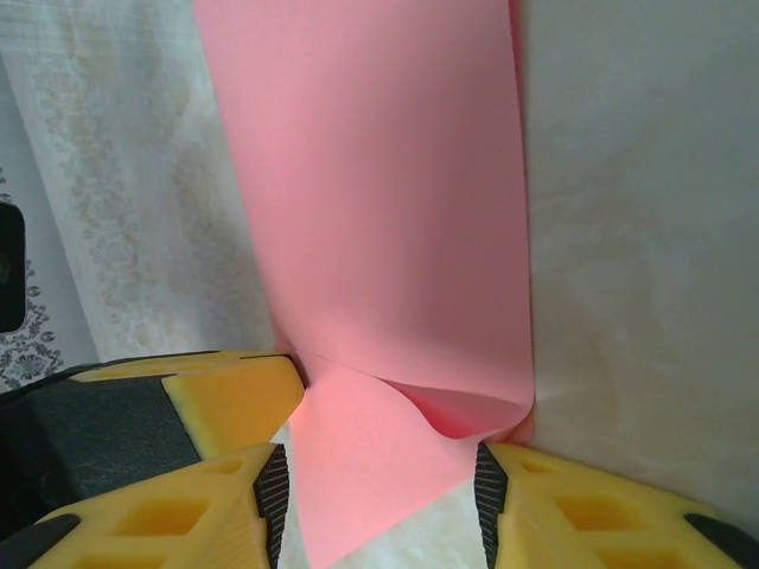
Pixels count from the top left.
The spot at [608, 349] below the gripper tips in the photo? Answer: no
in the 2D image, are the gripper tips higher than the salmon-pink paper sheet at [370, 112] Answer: no
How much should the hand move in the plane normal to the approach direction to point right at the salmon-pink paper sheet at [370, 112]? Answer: 0.1 in left, then 2.5 in up
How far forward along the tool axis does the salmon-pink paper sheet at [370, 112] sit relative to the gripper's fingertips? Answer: approx. 1.4 in
